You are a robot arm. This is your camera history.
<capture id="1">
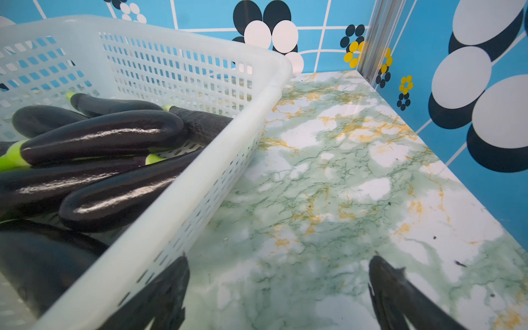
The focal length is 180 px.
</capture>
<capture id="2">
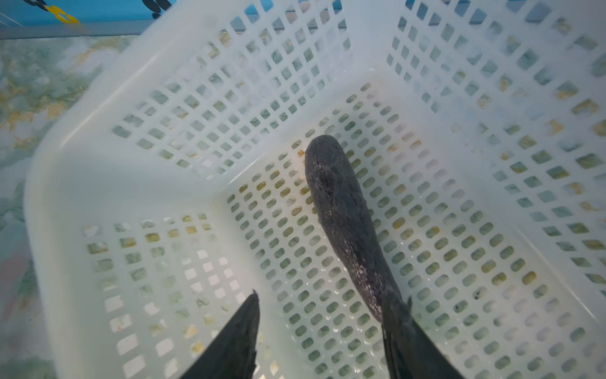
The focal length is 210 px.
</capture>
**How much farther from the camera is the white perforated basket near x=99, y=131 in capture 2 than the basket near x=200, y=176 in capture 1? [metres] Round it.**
0.04 metres

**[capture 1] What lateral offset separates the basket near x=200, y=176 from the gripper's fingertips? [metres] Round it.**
left by 0.03 metres

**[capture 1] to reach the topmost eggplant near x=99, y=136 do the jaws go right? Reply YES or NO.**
NO

